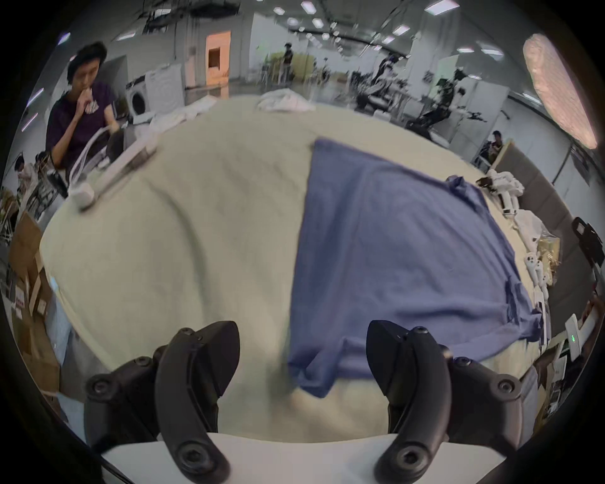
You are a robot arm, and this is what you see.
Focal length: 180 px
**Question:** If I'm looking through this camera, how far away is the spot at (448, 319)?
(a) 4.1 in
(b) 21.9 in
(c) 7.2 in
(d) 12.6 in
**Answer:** (c) 7.2 in

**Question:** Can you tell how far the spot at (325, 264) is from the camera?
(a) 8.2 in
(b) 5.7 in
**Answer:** (a) 8.2 in

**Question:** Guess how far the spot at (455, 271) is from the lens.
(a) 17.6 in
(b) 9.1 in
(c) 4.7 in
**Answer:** (b) 9.1 in

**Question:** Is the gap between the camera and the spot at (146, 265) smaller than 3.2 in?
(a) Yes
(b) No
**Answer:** (b) No

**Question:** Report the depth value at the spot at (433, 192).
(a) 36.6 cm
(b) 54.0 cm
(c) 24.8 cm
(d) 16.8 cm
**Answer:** (a) 36.6 cm

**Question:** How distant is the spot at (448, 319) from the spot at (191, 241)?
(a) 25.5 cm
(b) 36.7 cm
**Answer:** (b) 36.7 cm

